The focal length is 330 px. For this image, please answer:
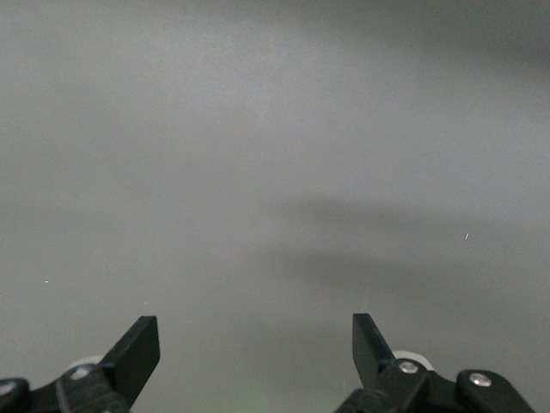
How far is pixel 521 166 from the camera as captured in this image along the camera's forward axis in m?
0.484

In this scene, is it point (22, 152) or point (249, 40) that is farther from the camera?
point (22, 152)

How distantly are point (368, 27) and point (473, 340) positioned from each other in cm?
52.5

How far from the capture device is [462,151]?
486 millimetres

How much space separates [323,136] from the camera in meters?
0.498

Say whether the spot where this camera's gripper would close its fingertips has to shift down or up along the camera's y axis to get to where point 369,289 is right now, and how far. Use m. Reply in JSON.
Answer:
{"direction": "down", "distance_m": 0.069}

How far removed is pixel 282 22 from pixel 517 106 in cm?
35.2

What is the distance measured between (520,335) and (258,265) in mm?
451

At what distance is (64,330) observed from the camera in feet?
2.044

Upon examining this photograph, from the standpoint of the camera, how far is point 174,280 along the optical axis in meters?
0.578

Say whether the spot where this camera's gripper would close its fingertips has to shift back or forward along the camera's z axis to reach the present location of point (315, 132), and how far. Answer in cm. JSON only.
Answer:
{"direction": "forward", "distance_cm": 33.3}

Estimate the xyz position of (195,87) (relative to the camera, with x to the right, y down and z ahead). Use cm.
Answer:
(-12.3, -18.4, 49.7)

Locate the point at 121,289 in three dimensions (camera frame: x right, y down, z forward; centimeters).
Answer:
(-27.9, 14.1, 59.1)

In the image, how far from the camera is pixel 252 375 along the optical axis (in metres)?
0.613

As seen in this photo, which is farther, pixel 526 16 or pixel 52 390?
pixel 526 16

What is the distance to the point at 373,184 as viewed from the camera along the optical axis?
509mm

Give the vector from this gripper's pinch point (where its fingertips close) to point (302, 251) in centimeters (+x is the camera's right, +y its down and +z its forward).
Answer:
(5.0, 0.5, 38.1)

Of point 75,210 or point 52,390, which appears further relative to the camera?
point 75,210

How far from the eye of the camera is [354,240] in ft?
1.749

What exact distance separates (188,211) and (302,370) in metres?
0.350

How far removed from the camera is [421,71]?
0.466 m

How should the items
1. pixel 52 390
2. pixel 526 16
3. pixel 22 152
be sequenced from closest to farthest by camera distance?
pixel 52 390 < pixel 526 16 < pixel 22 152

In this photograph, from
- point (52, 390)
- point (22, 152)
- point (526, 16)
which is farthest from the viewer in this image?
point (22, 152)

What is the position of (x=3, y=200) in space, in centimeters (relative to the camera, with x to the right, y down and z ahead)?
(-47.1, -1.7, 56.8)

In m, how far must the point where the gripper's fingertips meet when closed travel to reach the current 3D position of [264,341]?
0.461

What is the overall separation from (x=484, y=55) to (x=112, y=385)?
554 millimetres

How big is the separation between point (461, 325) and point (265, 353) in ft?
1.112
